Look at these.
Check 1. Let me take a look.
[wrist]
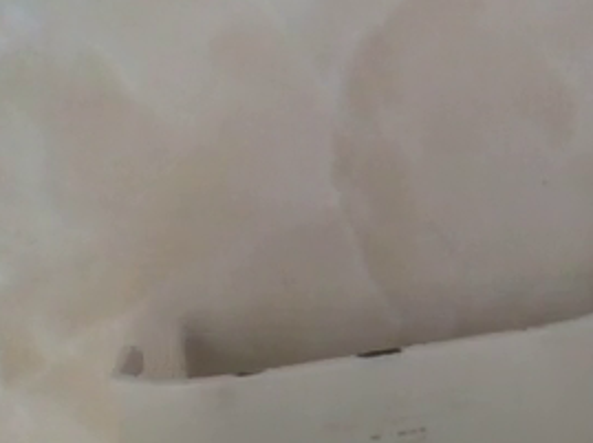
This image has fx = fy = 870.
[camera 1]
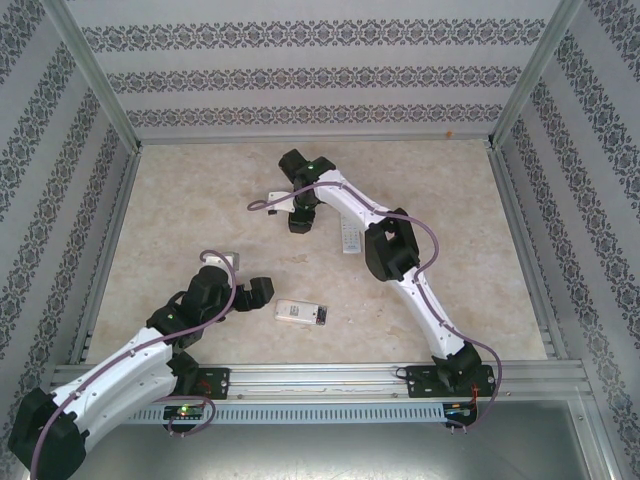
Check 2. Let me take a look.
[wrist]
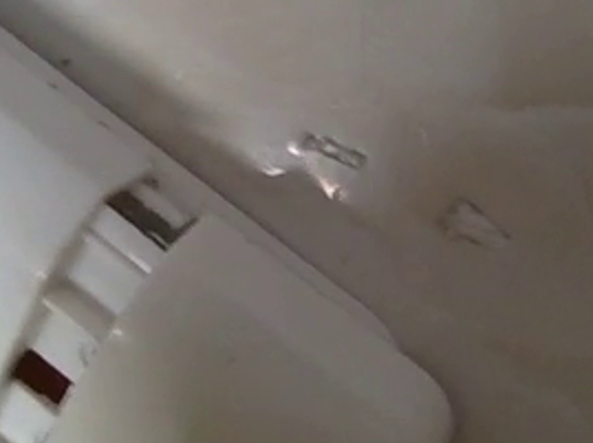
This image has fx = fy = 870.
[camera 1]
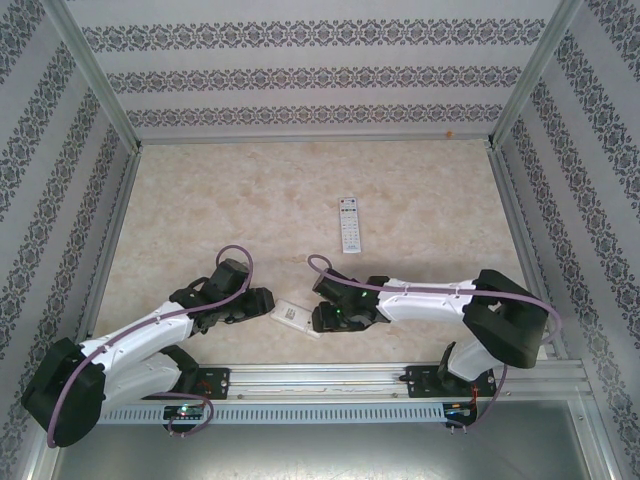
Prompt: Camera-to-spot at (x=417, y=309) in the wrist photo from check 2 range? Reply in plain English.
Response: The camera is 0.092 meters from the spot at (x=417, y=309) in the wrist photo from check 2.

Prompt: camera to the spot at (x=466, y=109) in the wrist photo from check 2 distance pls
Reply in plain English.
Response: Somewhere near 0.083 meters.

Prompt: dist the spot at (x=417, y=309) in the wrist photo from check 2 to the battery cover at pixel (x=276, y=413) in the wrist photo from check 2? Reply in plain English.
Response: Roughly 0.018 meters.

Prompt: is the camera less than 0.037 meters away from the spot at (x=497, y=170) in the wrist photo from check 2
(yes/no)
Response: no

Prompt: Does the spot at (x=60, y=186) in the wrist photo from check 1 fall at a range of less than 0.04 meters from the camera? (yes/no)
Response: no

